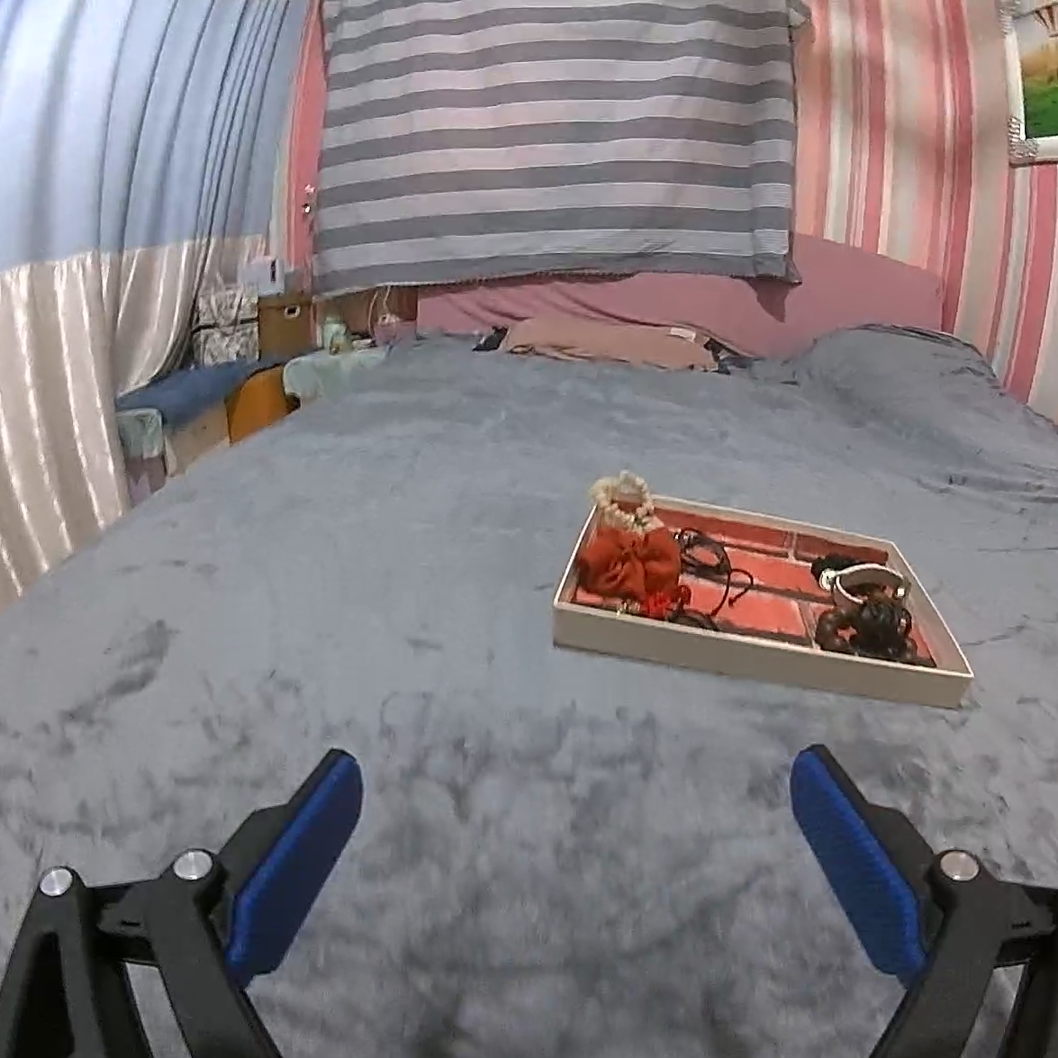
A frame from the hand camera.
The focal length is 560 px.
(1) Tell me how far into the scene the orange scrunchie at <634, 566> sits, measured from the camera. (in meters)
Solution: About 0.445 meters.
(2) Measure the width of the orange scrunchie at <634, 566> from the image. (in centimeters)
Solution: About 8.4 centimeters.
